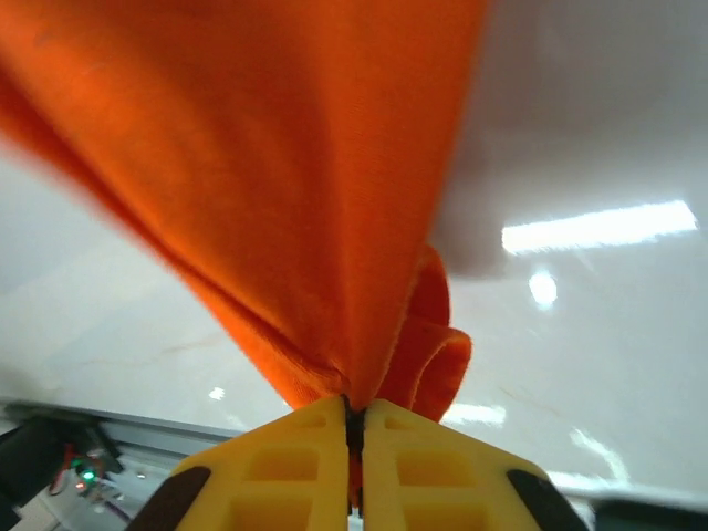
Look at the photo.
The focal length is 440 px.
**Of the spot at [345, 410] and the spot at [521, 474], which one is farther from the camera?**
spot at [345, 410]

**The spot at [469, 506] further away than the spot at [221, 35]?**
no

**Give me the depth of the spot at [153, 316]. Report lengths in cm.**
26.6

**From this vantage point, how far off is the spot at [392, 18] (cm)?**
12.1

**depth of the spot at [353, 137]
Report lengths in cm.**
13.7

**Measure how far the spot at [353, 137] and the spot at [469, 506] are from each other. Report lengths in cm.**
10.9

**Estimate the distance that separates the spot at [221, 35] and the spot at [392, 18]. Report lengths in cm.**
6.5

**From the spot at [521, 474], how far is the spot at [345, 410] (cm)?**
3.3

